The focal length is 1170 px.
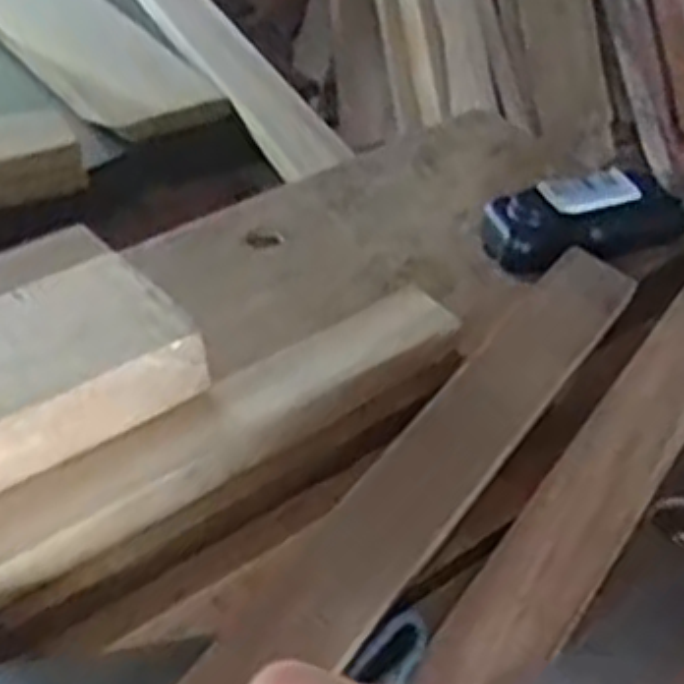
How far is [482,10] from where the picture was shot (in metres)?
2.178

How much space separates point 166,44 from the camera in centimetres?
95.6

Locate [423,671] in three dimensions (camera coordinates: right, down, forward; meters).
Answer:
(0.029, 0.115, 0.398)

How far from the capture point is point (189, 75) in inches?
35.84

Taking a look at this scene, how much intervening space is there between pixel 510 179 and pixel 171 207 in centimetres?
31.8

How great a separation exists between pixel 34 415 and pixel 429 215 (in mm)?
276

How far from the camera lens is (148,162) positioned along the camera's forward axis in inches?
34.81

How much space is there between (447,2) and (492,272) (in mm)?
1653

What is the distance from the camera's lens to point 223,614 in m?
0.435

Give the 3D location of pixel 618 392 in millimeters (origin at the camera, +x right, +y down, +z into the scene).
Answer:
(126, 23, 524)

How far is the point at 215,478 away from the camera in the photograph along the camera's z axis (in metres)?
0.488

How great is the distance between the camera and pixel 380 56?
2209mm

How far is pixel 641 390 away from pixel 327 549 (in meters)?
0.171

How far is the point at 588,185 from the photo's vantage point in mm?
623

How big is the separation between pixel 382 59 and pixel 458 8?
0.541ft

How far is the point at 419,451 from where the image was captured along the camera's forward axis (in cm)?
48.8

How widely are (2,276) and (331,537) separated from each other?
0.896 feet

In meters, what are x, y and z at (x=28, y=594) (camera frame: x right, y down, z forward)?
(-0.120, 0.098, 0.449)
